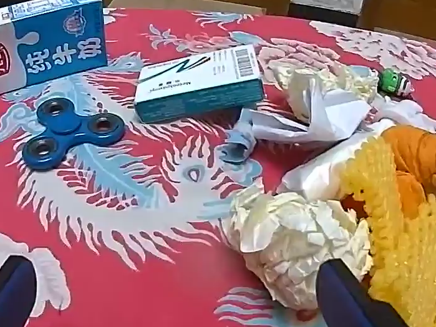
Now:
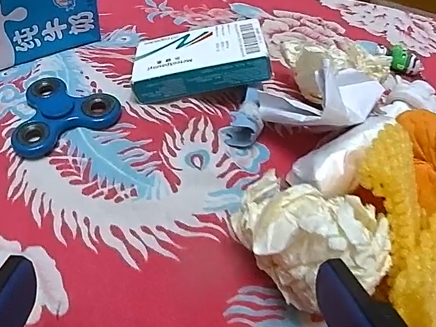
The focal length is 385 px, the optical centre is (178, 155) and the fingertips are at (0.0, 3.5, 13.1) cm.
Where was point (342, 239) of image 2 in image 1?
[320, 234]
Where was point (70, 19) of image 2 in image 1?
[79, 45]
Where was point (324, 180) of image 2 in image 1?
[310, 189]
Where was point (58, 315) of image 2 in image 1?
[60, 309]
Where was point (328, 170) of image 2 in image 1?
[314, 181]
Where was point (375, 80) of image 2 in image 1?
[363, 100]
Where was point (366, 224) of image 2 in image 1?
[345, 224]
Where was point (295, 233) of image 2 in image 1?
[278, 231]
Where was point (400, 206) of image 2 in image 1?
[379, 209]
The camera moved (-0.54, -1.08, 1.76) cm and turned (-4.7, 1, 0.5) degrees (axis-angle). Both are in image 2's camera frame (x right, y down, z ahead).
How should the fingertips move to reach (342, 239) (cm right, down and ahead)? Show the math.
In image 1: (320, 234)
Lens distortion: noticeable, but triangulation still works here
Without the rotation = (320, 234) rotated by (4.7, -1, -0.5) degrees = (311, 200)
Disparity in y = 200 − 239 = -39 px
Pixels from centre = 200 − 155 = 45 px
Depth = (focal length × move down − pixels from centre × move ahead) ÷ disparity = (385 × (-1.08) − 45 × 1.76) ÷ (-39) = (-415.8 − 79.2) ÷ (-39) = -495 ÷ (-39) = 12.7 cm
Right of the camera ≈ 5.9 cm
Down from the camera ≈ 3.0 cm
From the fingertips = (right, down, depth) − fingertips = (5.9, 3.0, 12.7) − (0.0, 3.5, 13.1) = (5.9, -0.5, -0.4) cm
Between the fingers? no
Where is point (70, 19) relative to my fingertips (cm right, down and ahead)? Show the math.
In image 1: (79, 45)
Lens distortion: too large to triangulate
Depth by eye ≈ 28.4 cm
Right of the camera ≈ -8.6 cm
Down from the camera ≈ -10.8 cm
From the fingertips = (right, down, depth) − fingertips = (-8.6, -10.8, 28.4) − (0.0, 3.5, 13.1) = (-8.6, -14.3, 15.3) cm
Between the fingers? no
